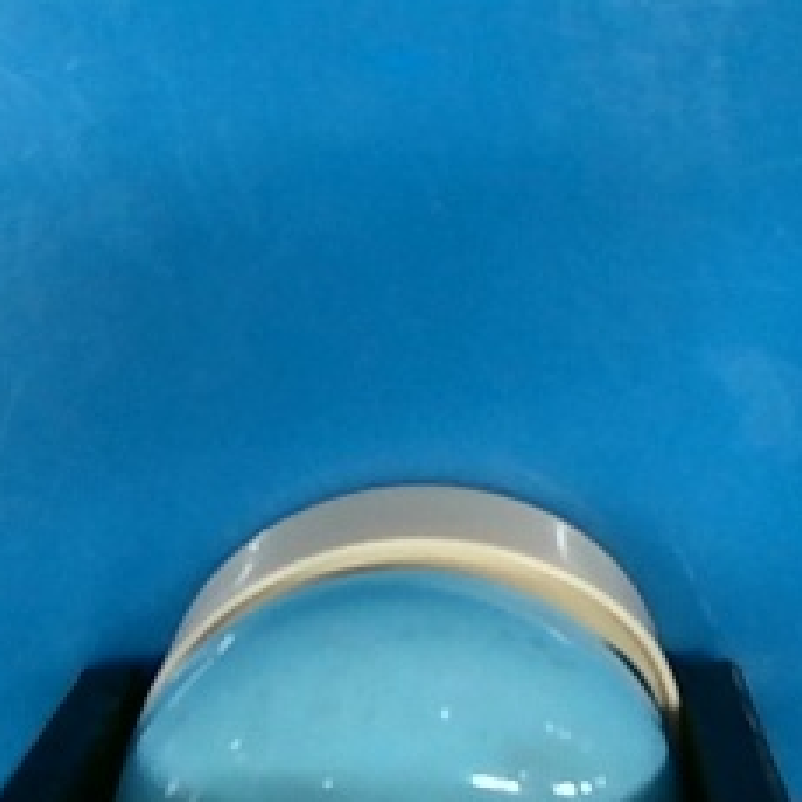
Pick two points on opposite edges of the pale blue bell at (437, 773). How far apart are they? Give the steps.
Actual span ~ 5.2 cm
Opposite edges: (124, 773), (681, 773)
Span in the image = 681 - 124 = 557 px
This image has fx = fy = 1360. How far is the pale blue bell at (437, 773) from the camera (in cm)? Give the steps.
Depth = focal length * actual span / span in the image = 1360 * 5.2 / 557 = 12.7 cm
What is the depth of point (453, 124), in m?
0.143
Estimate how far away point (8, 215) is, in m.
0.143
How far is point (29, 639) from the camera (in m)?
0.151
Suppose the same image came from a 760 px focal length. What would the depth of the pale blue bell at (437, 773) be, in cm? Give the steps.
Depth = focal length * actual span / span in the image = 760 * 5.2 / 557 = 7.1 cm
